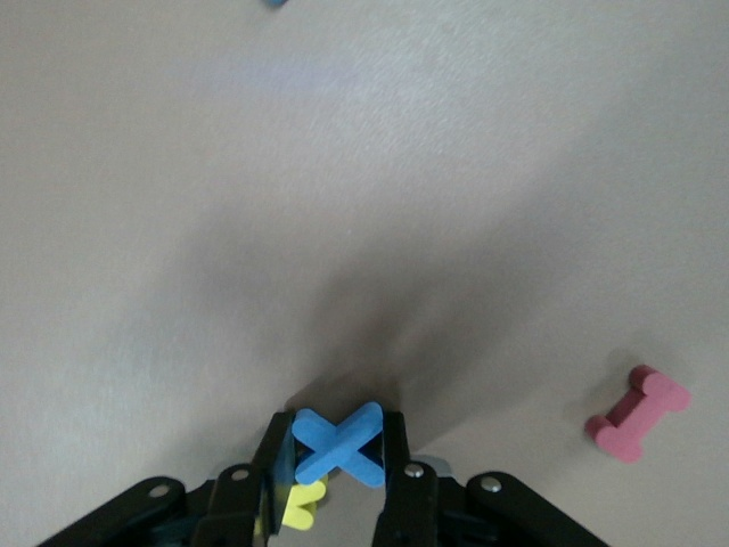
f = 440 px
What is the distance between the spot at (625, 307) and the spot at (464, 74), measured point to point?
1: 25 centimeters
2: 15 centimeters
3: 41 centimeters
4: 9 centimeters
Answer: 4
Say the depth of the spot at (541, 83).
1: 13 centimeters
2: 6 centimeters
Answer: 1
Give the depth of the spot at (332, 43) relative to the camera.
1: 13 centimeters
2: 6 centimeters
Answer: 1
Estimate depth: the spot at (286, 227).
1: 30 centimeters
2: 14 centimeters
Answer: 2
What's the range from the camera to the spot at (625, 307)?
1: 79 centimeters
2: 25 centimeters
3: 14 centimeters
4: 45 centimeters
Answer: 3
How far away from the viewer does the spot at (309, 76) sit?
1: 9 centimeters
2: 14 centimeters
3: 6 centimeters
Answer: 2
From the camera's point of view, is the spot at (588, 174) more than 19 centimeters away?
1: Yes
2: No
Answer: 2
